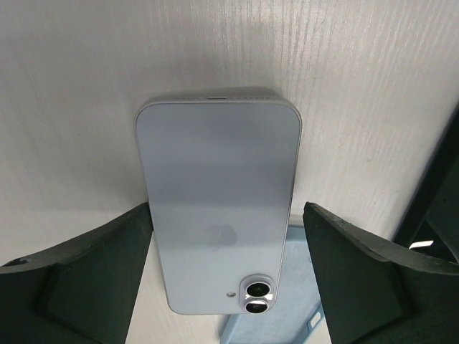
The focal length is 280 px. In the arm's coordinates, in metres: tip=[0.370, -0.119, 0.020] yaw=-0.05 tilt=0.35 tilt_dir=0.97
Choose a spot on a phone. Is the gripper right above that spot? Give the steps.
Phone: pixel (219, 154)
Where the gripper would land: (228, 208)
Gap right in the image ≈ -0.004 m
Gap up in the image ≈ 0.038 m
Image right, in the arm's axes = (cos(yaw), sin(yaw)) = (cos(-0.05), sin(-0.05)) = (0.999, -0.050)
Image up, in the arm's axes = (-sin(yaw), cos(yaw)) = (0.050, 0.999)
Move = gap right × image right + gap up × image up = -0.004 × (0.999, -0.050) + 0.038 × (0.050, 0.999) = (-0.002, 0.038) m
New position = tip + move = (0.370, -0.119) + (-0.002, 0.038) = (0.368, -0.081) m
Distance to move = √((-0.002)² + 0.038²) = 0.038 m
Lined up (within 0.02 m)? 0.038 ≥ 0.02, so no
